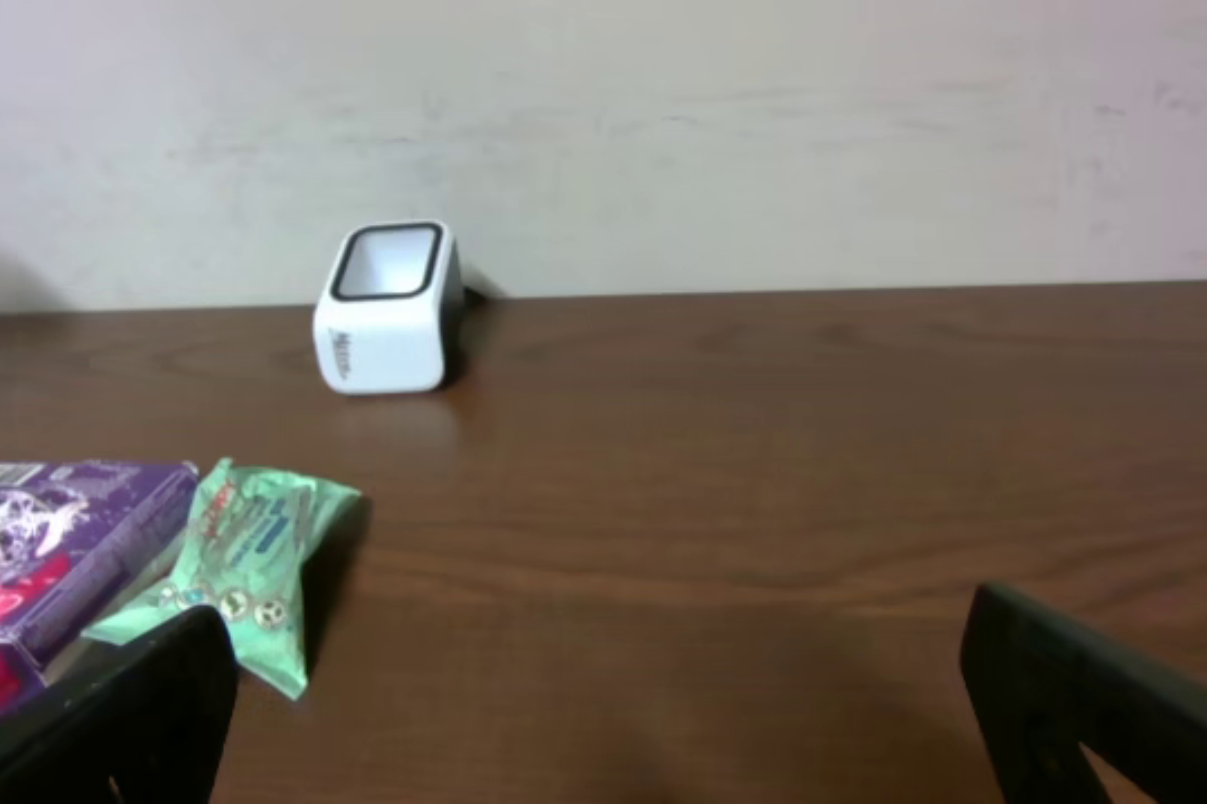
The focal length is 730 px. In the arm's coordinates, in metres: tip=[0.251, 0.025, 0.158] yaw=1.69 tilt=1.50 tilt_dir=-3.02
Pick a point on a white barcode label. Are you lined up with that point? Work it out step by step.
White barcode label: at (1, 472)
Going straight down, the gripper lands: below the image
Offset right in the image ≈ -0.297 m
Offset up in the image ≈ 0.223 m
Image right, in the arm's axes = (cos(yaw), sin(yaw)) = (cos(1.69), sin(1.69)) = (-0.119, 0.993)
Image up, in the arm's axes = (-sin(yaw), cos(yaw)) = (-0.993, -0.119)
Move = offset right · image right + offset up · image up = -0.297 · (-0.119, 0.993) + 0.223 · (-0.993, -0.119) = (-0.186, -0.321) m
Goal = tip + move = (0.251, 0.025) + (-0.186, -0.321) = (0.065, -0.296) m
Length of the move = √((-0.186)² + (-0.321)²) = 0.371 m
Lined up (within 0.02 m)? 0.371 ≥ 0.02, so no
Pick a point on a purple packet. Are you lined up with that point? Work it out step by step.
Purple packet: at (12, 557)
Going straight down, the gripper lands: below the image
Offset right in the image ≈ -0.246 m
Offset up in the image ≈ 0.159 m
Image right, in the arm's axes = (cos(yaw), sin(yaw)) = (cos(1.69), sin(1.69)) = (-0.119, 0.993)
Image up, in the arm's axes = (-sin(yaw), cos(yaw)) = (-0.993, -0.119)
Move = offset right · image right + offset up · image up = -0.246 · (-0.119, 0.993) + 0.159 · (-0.993, -0.119) = (-0.129, -0.263) m
Goal = tip + move = (0.251, 0.025) + (-0.129, -0.263) = (0.122, -0.238) m
Length of the move = √((-0.129)² + (-0.263)²) = 0.293 m
Lined up (within 0.02 m)? 0.293 ≥ 0.02, so no
